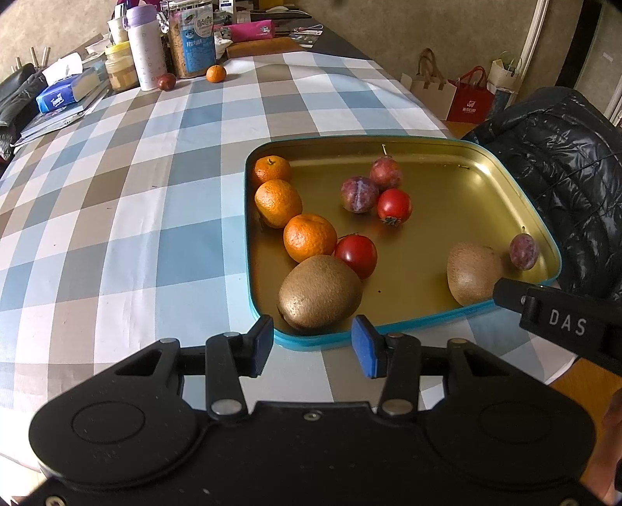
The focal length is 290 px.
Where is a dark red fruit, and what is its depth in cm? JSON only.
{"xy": [166, 81], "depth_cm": 43.1}
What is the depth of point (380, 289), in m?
0.237
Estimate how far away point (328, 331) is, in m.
0.194
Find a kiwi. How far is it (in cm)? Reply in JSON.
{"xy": [320, 291], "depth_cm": 18.3}
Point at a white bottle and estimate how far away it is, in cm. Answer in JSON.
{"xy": [146, 51], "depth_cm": 39.1}
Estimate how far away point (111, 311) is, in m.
0.209
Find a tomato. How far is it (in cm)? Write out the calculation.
Position in the image: (356, 255)
Endpoints: (341, 237), (375, 267)
Size in the image = √((375 - 341)² + (267 - 237)²) = 45 px
Real size ≈ 3.6 cm
Depth = focal length × real size / size in the image = 290 × 3.6 / 45 = 23.2 cm
